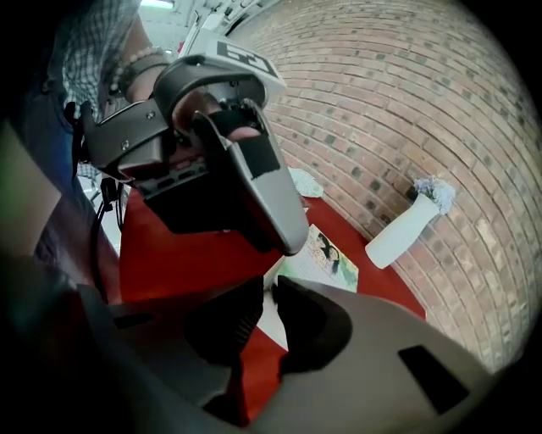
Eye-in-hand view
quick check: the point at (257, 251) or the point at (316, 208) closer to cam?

point at (257, 251)

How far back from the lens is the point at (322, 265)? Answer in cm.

21

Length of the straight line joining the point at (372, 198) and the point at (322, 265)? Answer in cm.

36

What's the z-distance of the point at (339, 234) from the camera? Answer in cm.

35

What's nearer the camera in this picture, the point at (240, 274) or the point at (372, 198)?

point at (240, 274)

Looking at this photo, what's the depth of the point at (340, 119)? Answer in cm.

42

